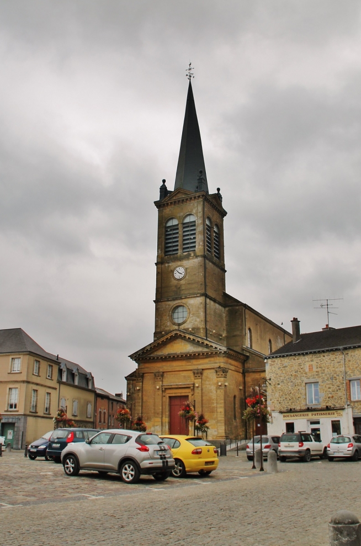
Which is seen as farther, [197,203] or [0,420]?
[197,203]

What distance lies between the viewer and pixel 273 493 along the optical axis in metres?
13.0

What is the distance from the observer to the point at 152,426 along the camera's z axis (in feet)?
141

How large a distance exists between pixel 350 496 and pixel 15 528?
25.9 feet

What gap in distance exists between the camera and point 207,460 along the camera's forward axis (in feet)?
58.6

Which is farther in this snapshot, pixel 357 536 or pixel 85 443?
pixel 85 443

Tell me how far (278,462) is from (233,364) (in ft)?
53.2

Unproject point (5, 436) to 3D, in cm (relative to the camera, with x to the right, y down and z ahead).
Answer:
(-1372, 1283, 4172)

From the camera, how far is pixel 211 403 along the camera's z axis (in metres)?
41.3

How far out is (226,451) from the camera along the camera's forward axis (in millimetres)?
36981

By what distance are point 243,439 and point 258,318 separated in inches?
520

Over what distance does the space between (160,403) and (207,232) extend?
15504 mm

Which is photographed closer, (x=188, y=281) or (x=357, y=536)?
(x=357, y=536)

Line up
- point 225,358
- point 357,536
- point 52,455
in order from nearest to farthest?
1. point 357,536
2. point 52,455
3. point 225,358

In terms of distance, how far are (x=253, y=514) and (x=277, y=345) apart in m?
48.7

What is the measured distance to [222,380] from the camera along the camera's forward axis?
41.1 metres

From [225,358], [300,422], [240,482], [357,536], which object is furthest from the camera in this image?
[225,358]

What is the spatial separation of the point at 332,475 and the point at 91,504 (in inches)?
420

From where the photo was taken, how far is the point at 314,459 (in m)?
29.1

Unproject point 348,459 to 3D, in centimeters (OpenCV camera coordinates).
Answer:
(854, 951, 2703)

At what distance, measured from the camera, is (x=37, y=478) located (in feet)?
51.0

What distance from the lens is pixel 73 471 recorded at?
16365 mm

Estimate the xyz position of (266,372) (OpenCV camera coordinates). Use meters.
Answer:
(6.27, 7.25, 38.70)
